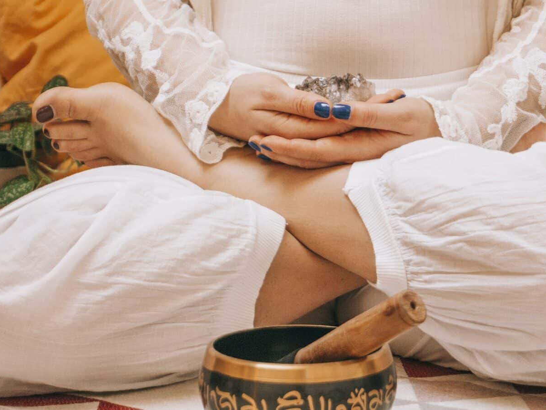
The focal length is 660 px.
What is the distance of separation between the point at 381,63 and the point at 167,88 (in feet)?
0.98

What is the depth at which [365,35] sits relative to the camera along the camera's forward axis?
90 cm

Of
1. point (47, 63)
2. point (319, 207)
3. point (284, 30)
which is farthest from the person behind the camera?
point (47, 63)

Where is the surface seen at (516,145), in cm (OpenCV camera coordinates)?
(34, -8, 91)

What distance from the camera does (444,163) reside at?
0.66 metres

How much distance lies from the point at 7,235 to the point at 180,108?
28 centimetres

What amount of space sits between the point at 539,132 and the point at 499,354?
0.38m

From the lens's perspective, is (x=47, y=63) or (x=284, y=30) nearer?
(x=284, y=30)

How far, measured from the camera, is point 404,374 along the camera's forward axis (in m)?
0.73

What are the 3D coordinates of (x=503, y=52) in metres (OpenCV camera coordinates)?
(0.32, -0.21, 0.91)

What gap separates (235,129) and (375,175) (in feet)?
0.68

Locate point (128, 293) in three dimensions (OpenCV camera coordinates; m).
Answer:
(-0.14, 0.08, 0.63)

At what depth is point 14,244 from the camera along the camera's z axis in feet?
2.14

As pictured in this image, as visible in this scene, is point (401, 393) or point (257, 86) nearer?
point (401, 393)

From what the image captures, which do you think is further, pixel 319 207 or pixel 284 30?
pixel 284 30

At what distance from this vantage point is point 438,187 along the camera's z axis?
64 cm

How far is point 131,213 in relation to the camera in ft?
2.17

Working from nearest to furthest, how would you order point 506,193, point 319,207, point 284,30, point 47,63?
point 506,193 → point 319,207 → point 284,30 → point 47,63

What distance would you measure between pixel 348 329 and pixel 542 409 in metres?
0.36

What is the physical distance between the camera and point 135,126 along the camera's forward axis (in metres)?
0.87

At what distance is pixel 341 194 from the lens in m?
0.72

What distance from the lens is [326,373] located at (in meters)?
0.37

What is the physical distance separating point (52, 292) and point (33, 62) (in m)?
0.98
